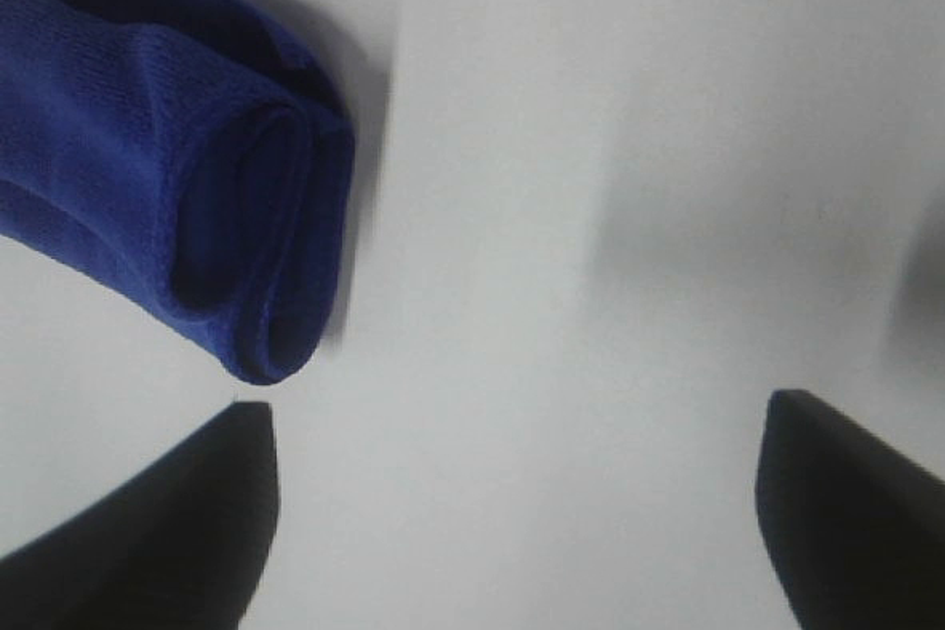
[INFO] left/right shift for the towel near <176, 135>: left: 0.07 meters
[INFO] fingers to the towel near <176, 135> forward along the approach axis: 0.07 meters
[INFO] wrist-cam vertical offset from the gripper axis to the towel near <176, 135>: up: 0.03 meters
